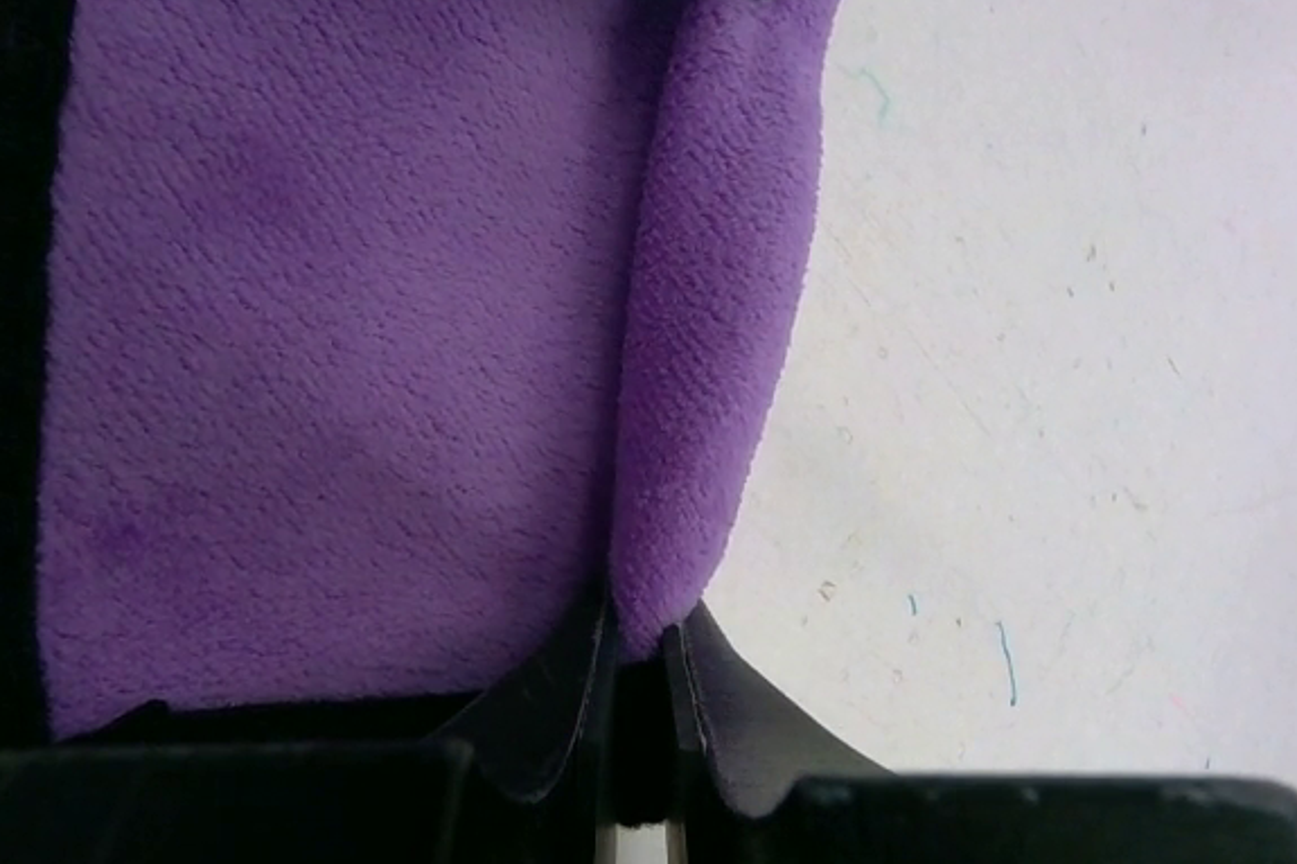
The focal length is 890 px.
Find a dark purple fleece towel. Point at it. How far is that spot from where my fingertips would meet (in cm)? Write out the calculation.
Where the fingertips would meet: pixel (641, 601), depth ≈ 14.9 cm
Dark purple fleece towel: pixel (434, 222), depth ≈ 14.0 cm
Ahead = object depth − fingertip depth = 14.0 − 14.9 = -0.9 cm
Right of the fingertips ≈ -3.3 cm
Down from the fingertips ≈ -6.1 cm
Total distance = √(ahead² + right² + down²) = √((-0.9)² + (-3.3)² + (-6.1)²) = 7.0 cm
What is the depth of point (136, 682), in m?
0.113
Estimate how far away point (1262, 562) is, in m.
0.352
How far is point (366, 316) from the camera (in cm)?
13.2
